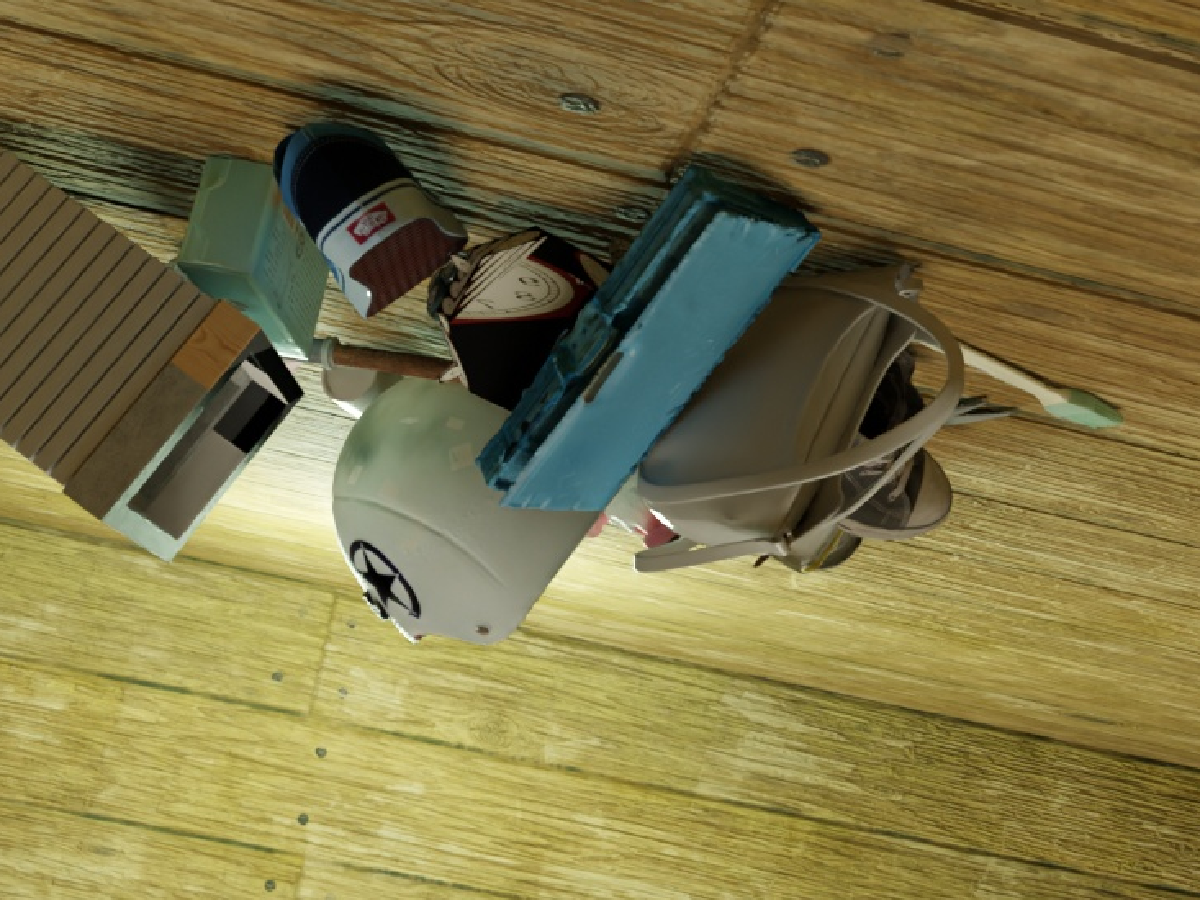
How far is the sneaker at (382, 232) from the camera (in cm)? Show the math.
Edges: (306, 125), (418, 285)
Actual size across the view ≈ 11.6 cm
Size in the image = √((418 − 306)² + (285 − 125)²) = 195 px
Focal length ≈ 1500 px
Distance from the camera = focal length × actual size / size in the image = 1500 × 11.6 / 195 = 89.2 cm
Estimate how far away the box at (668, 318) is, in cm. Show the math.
Edges: (753, 189), (513, 507)
Actual size across the view ≈ 22.5 cm
Size in the image = √((753 − 513)² + (507 − 189)²) = 398 px
Distance from the camera = focal length × actual size / size in the image = 1500 × 22.5 / 398 = 84.8 cm
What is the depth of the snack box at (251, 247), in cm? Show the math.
Edges: (208, 159), (315, 360)
Actual size across the view ≈ 14.9 cm
Size in the image = √((315 − 208)² + (360 − 159)²) = 228 px
Distance from the camera = focal length × actual size / size in the image = 1500 × 14.9 / 228 = 98.0 cm
